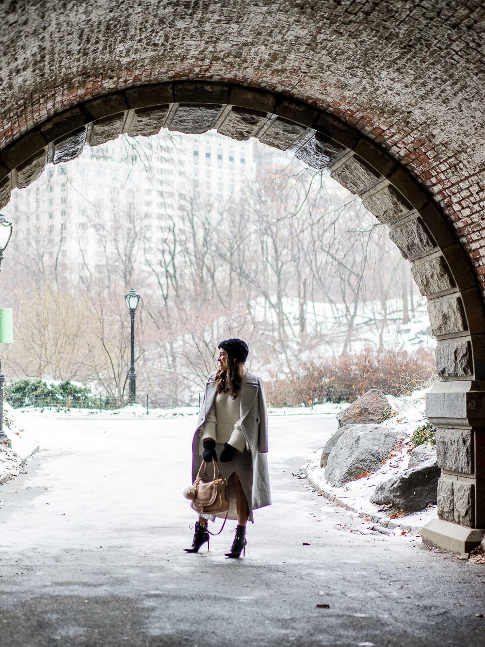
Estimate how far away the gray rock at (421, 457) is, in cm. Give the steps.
Edge pixels: (408, 464), (436, 452)
Real size ≈ 37.6 cm
Apparent size = √((436 − 408)² + (464 − 452)²) = 30 px
Focal length ≈ 730 px
Depth = focal length × real size ÷ apparent size = 730 × 37.6 ÷ 30 = 914.9 cm
